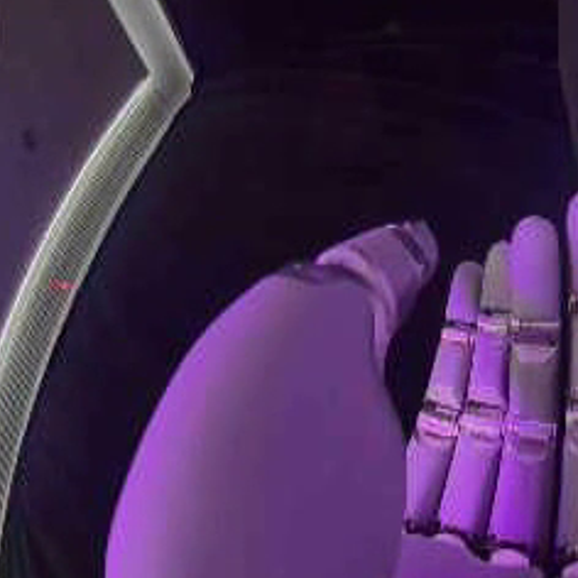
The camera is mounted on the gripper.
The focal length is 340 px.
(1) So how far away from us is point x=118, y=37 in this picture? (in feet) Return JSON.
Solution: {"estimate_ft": 4.3}
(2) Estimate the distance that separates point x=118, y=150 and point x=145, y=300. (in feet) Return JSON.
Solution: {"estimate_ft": 2.2}
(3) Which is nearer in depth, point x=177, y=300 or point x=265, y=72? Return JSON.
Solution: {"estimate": "point x=177, y=300"}
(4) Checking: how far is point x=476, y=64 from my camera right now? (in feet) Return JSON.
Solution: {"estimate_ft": 2.9}
